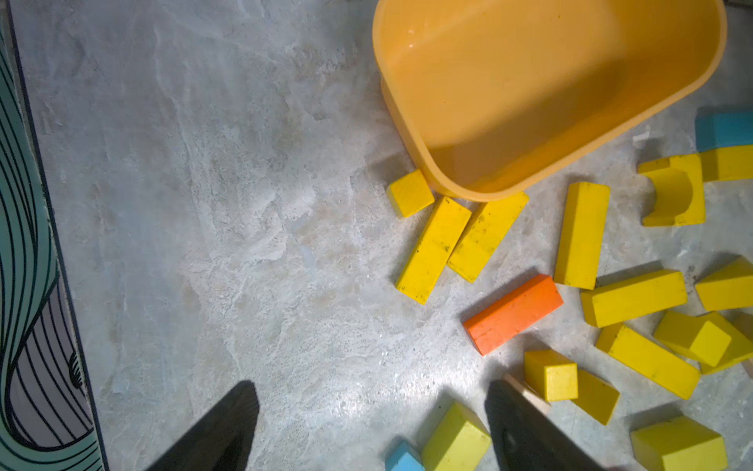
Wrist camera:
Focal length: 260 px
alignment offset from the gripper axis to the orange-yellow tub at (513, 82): right by 13.3 centimeters, then up by 9.9 centimeters
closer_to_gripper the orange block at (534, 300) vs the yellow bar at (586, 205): the orange block
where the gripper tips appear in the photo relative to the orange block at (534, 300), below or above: below
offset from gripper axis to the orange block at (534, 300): right by 14.8 centimeters, then down by 6.7 centimeters
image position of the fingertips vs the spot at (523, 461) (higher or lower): higher
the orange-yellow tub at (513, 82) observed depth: 24.6 centimeters
